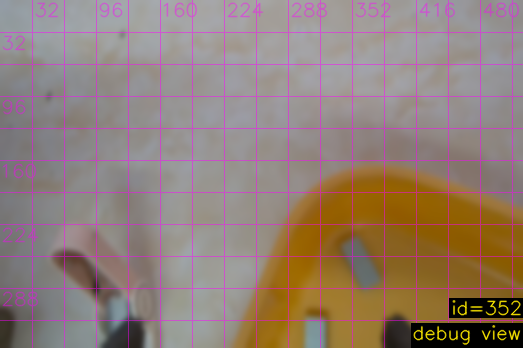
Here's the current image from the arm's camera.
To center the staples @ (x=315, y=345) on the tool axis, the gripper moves 1.3 inches to the right and 3.9 inches down.
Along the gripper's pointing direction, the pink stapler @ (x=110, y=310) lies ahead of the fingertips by 3.2 inches.
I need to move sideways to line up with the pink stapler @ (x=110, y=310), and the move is 3.5 inches to the left.
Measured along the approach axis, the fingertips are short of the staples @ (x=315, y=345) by 2.5 inches.
